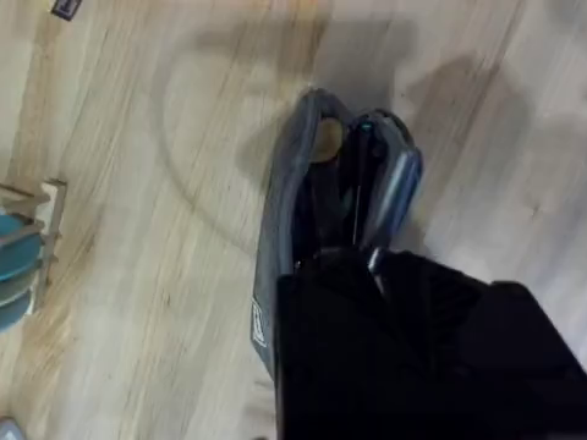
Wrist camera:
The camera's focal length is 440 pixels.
I'm wondering how far pixel x=204, y=69 is from pixel x=510, y=130. Measure in centimeters.
25.0
the camera and pixel x=261, y=318 less than 80 centimetres apart? (Y/N)
Y.
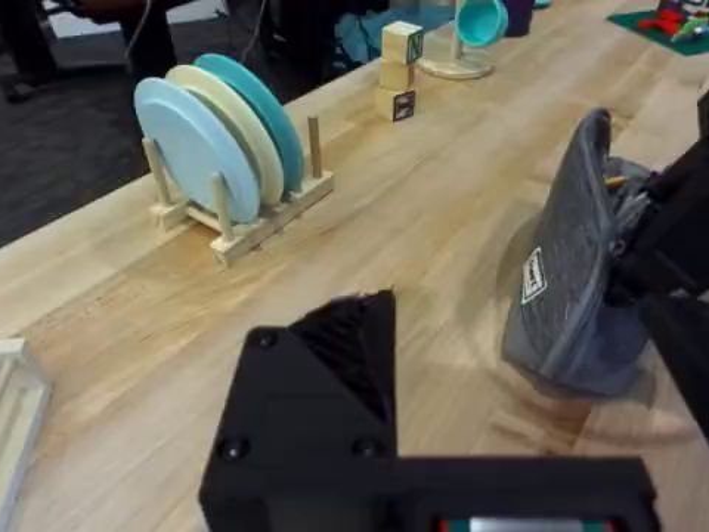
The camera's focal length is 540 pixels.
I'm wondering how far pixel x=225, y=377 is from pixel x=161, y=486. Measure in centimeters.
7.0
the camera and pixel x=513, y=135 less than 90 centimetres apart? (Y/N)
Y.
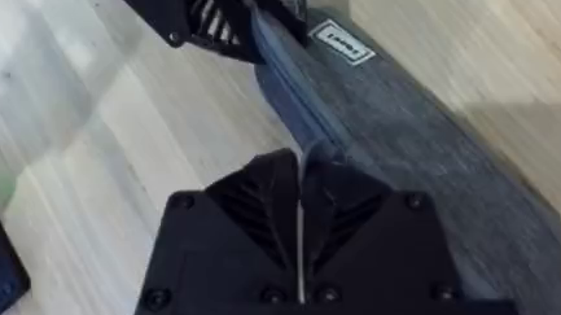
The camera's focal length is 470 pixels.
I'm wondering how far pixel x=253, y=178 is from pixel x=179, y=132. Measure in centimeters.
21.7
the camera and pixel x=334, y=61 less than 10 centimetres apart? (Y/N)
N.
